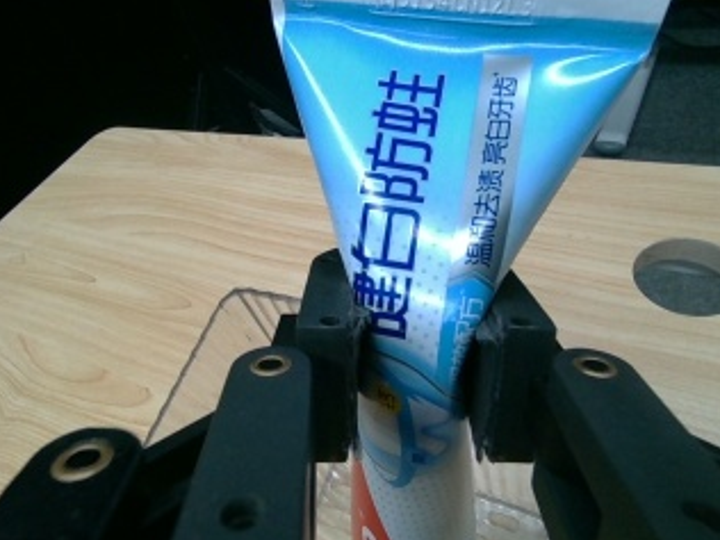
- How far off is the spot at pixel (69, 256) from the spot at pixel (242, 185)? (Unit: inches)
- 5.9 inches
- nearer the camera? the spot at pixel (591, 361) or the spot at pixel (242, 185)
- the spot at pixel (591, 361)
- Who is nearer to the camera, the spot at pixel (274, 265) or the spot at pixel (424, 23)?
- the spot at pixel (424, 23)
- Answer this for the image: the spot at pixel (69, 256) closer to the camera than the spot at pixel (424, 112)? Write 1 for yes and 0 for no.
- 0
